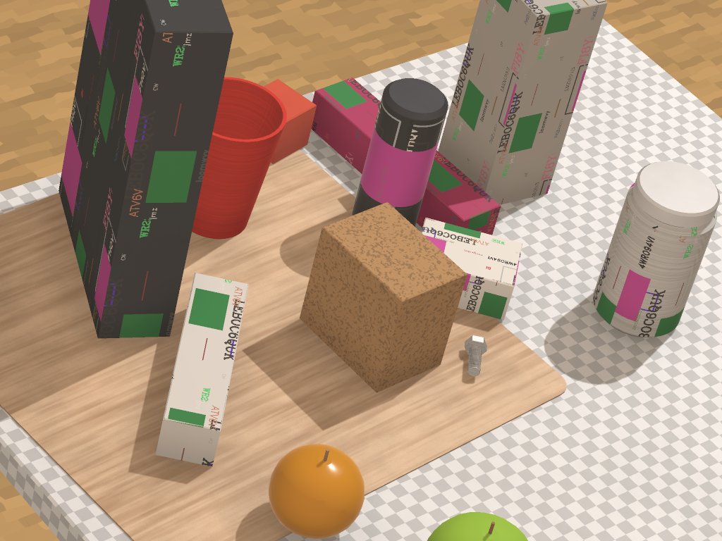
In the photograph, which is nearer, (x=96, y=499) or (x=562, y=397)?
(x=96, y=499)

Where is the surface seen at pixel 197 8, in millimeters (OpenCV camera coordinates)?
(-115, -185, 1926)

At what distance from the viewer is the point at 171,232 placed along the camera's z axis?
202.5 cm

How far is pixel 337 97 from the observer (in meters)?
2.311

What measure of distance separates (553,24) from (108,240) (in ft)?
1.347

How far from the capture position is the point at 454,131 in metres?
2.304

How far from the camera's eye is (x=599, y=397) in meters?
2.147

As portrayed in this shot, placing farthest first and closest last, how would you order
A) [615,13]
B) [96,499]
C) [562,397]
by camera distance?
[615,13], [562,397], [96,499]

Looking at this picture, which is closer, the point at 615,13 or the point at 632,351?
the point at 632,351

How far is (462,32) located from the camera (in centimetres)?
395.3

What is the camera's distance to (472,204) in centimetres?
223.6

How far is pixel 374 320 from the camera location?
206.9cm

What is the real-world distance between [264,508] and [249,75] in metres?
1.850

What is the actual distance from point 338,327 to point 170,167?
8.30 inches

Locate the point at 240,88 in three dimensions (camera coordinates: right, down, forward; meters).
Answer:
(-0.096, -0.145, 2.181)

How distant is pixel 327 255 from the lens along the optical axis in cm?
208.9

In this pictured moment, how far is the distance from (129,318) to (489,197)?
345mm
